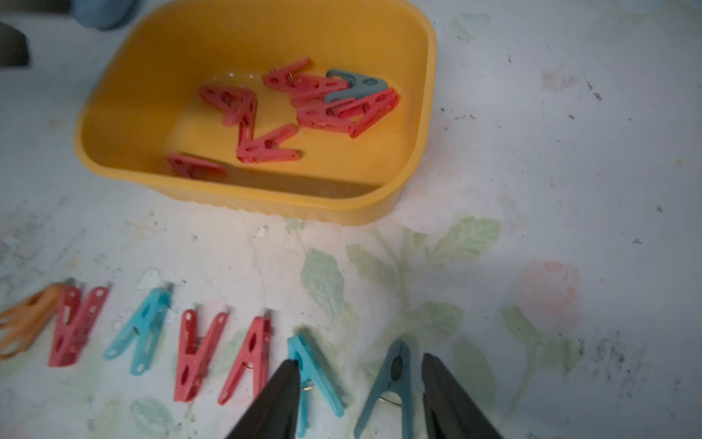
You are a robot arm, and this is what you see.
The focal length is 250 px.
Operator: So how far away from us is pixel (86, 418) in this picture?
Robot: 17.7 cm.
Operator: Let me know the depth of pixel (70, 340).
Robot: 18.5 cm.
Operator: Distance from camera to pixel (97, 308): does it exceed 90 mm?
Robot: Yep.
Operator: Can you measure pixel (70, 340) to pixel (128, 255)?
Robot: 6.6 cm.
